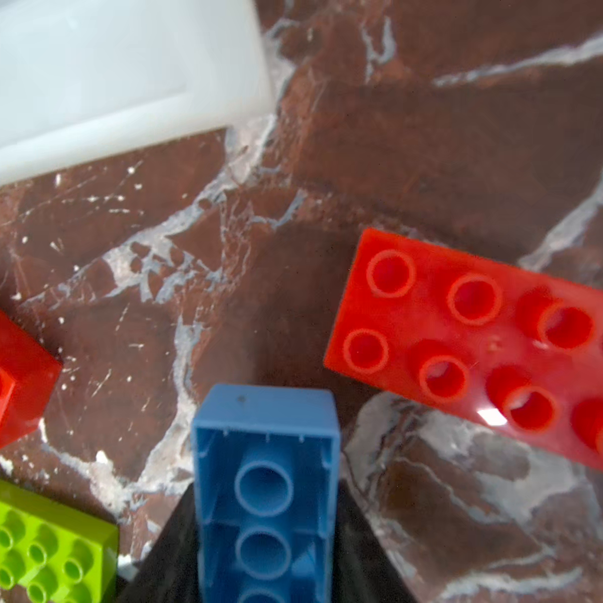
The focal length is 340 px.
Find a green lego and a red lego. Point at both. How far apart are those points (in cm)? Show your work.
Green lego: at (48, 549), depth ~ 12.4 cm
Red lego: at (547, 359), depth ~ 6.7 cm
Difference in the image plane ~ 15.4 cm
Depth difference = 12.4 - 6.7 = 5.7 cm
Total distance = sqrt(difference in the image plane**2 + depth difference**2) = sqrt(15.4**2 + 5.7**2) = 16.4 cm
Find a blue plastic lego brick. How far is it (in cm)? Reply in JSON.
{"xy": [266, 438], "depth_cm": 7.6}
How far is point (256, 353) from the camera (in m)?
0.10
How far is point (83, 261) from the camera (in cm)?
11.9
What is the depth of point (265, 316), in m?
0.10
